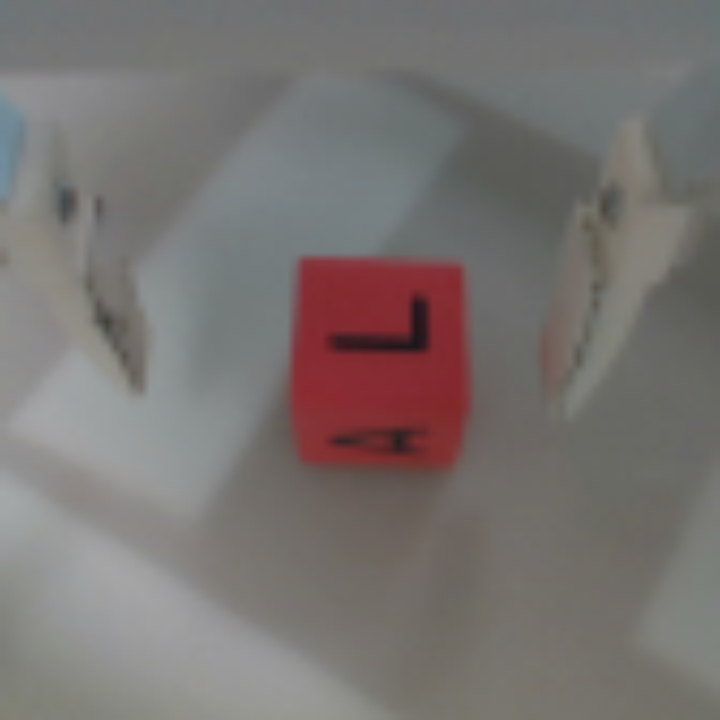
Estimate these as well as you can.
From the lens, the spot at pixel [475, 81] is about 0.268 m away.
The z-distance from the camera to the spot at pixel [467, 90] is 0.267 m.
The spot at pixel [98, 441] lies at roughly 0.211 m from the camera.
